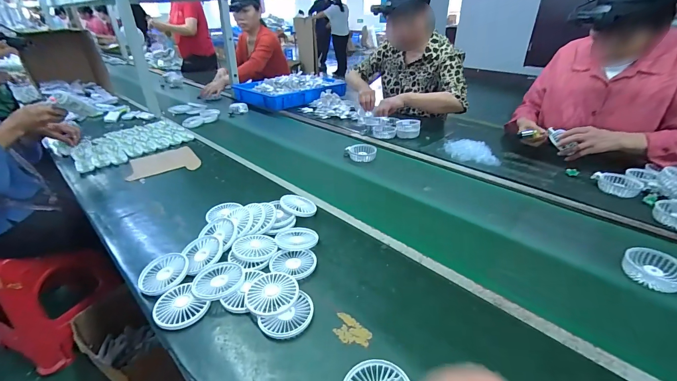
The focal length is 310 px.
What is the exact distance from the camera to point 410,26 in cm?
124.2

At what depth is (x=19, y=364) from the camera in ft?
3.621

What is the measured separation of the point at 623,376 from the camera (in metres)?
0.417

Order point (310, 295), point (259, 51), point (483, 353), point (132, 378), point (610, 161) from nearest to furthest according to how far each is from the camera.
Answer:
point (483, 353)
point (310, 295)
point (610, 161)
point (132, 378)
point (259, 51)

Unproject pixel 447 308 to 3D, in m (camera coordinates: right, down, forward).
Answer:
(0.178, 0.193, 0.510)

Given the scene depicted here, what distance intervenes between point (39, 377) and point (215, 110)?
119.3cm

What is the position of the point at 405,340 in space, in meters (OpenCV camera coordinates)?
(0.101, 0.226, 0.470)

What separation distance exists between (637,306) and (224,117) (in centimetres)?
146.4

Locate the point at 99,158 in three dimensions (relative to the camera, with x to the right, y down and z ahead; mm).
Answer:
(-779, -104, 1016)

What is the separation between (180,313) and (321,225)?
319mm

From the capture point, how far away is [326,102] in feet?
4.765

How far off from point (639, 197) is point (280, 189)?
908 millimetres

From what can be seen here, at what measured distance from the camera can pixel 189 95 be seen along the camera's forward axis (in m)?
2.174

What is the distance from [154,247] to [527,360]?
2.297ft

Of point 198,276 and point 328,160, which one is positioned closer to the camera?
point 198,276

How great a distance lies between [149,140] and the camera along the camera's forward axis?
3.653ft

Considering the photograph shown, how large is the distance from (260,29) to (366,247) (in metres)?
1.787

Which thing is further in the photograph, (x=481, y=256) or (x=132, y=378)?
(x=132, y=378)

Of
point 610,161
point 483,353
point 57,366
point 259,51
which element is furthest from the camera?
point 259,51

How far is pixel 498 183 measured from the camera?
87.8 cm

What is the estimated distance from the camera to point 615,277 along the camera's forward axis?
0.587 m

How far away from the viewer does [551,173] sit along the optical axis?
35.01 inches

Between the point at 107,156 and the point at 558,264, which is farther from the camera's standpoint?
the point at 107,156
